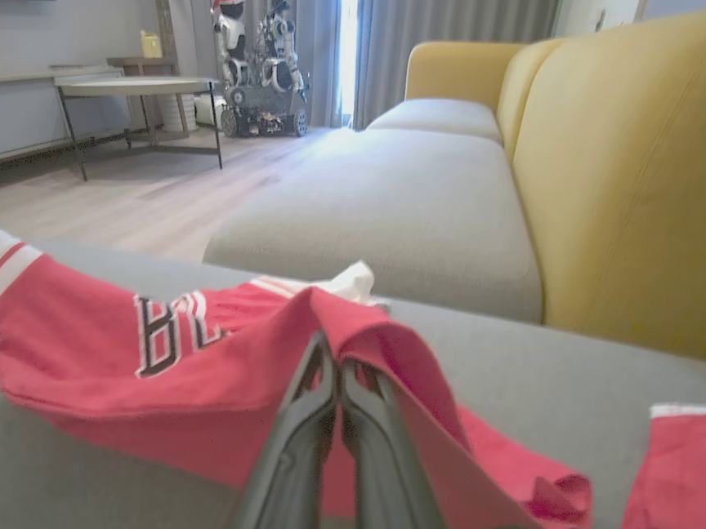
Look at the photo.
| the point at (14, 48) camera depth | 2.3 meters |
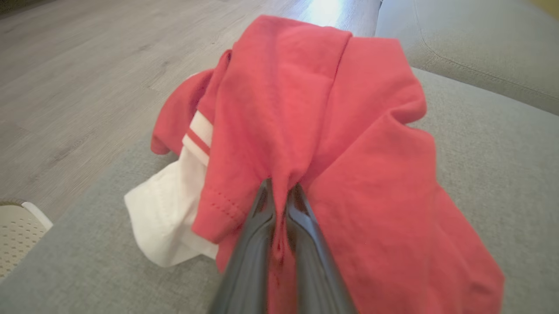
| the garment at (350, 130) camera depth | 0.1 meters |
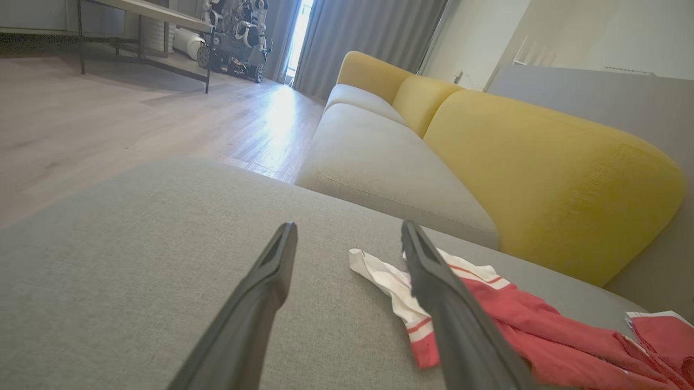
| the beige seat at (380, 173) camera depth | 0.7 meters |
